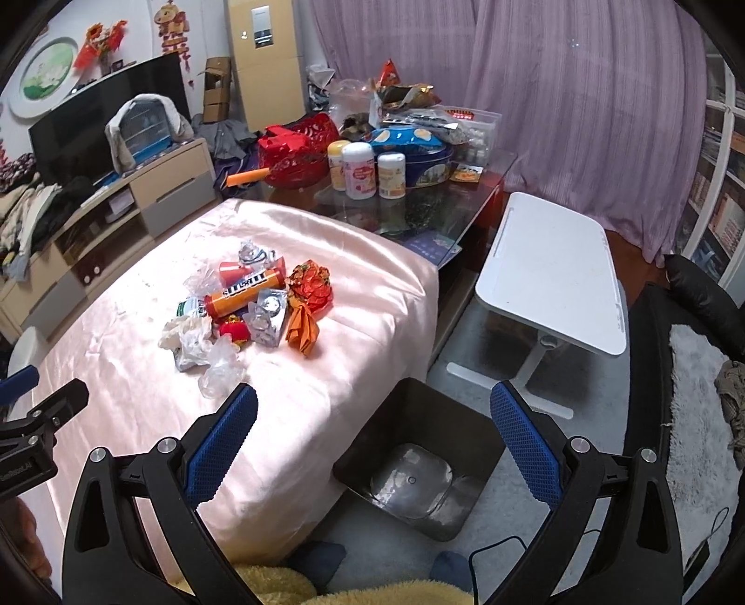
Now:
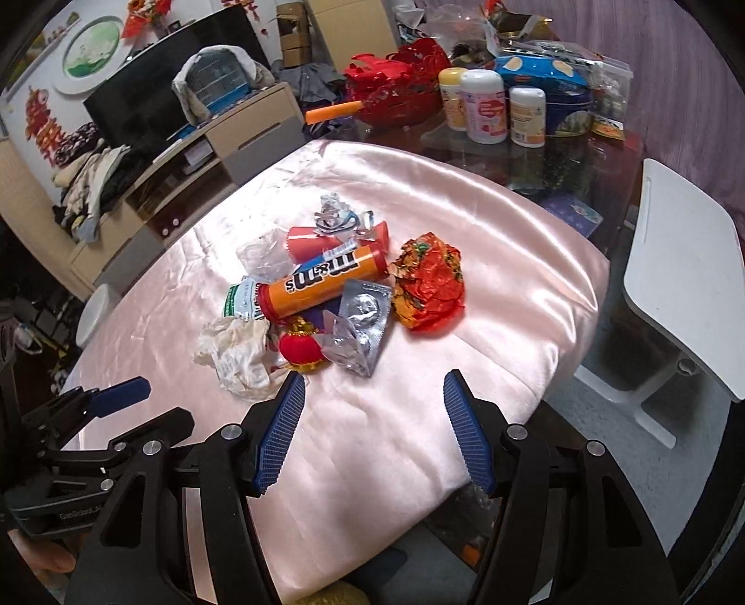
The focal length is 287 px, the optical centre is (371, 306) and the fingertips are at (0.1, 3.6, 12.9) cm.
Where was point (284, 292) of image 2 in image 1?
[221, 298]
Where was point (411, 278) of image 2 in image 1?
[298, 284]
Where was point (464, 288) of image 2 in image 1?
[332, 291]
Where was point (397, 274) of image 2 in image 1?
[290, 282]
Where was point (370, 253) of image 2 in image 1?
[274, 273]
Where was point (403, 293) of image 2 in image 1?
[294, 294]
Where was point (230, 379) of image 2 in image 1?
[191, 346]
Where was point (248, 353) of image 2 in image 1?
[201, 332]
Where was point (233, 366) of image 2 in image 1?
[192, 338]
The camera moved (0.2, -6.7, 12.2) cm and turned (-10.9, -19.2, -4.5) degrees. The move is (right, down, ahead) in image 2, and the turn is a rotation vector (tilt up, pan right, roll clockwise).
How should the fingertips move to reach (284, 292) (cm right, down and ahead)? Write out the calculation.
Same point in image 1: (221, 298)
Lens distortion: large, but it mostly cancels out here
Corrected for the turn = (221, 298) rotated by (10.9, 19.2, 4.5) degrees = (330, 238)
Parallax in y = 238 - 292 = -54 px
Pixels from centre = 238 - 306 = -68 px
Depth = (focal length * move down - pixels from centre * move ahead) / parallax = (287 * (-6.7) - (-68) * 12.2) / (-54) = (-1922.9 - (-829.6)) / (-54) = -1093.3 / (-54) = 20.2 cm
Right of the camera ≈ -6.4 cm
Down from the camera ≈ -1.0 cm
Offset = (right, down, depth) - fingertips = (-6.4, -1.0, 20.2) - (0.1, 3.6, 12.9) = (-6.5, -4.6, 7.3) cm
Would the fingertips close on that exact spot? no
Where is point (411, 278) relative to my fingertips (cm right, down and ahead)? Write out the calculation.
Same point in image 1: (298, 284)
Lens distortion: small
Corrected for the turn = (298, 284) rotated by (10.9, 19.2, 4.5) degrees = (399, 227)
Parallax in y = 227 - 278 = -51 px
Pixels from centre = 227 - 306 = -79 px
Depth = (focal length * move down - pixels from centre * move ahead) / parallax = (287 * (-6.7) - (-79) * 12.2) / (-51) = (-1922.9 - (-963.8)) / (-51) = -959.1 / (-51) = 18.8 cm
Right of the camera = (x - centre x) * depth / focal length = (411 - 371) * 18.8 / 287 = 2.6 cm
Down from the camera = (y - centre y) * depth / focal length = (278 - 306) * 18.8 / 287 = -1.8 cm
Offset = (right, down, depth) - fingertips = (2.6, -1.8, 18.8) - (0.1, 3.6, 12.9) = (2.5, -5.4, 5.9) cm
Would the fingertips close on that exact spot? no
